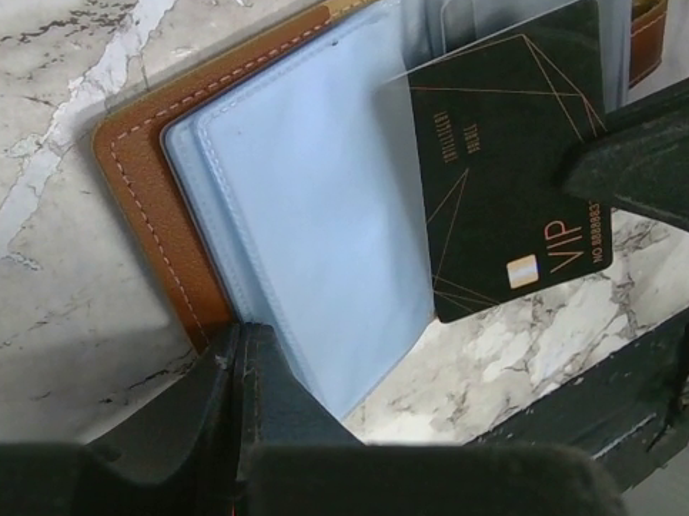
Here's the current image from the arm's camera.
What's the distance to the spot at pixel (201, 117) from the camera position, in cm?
approx. 11.5 centimeters
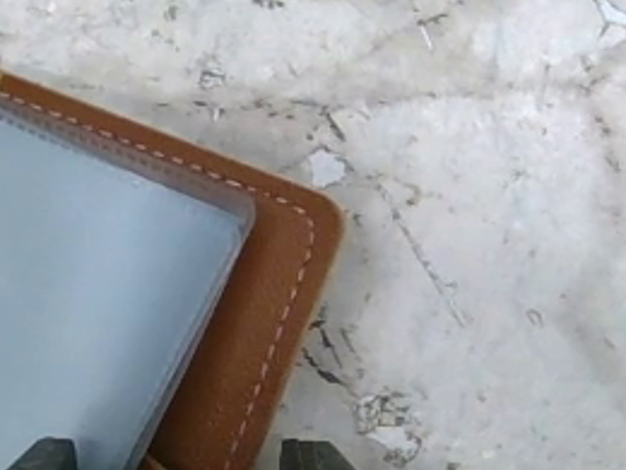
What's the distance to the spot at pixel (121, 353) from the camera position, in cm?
approx. 14.5 centimeters
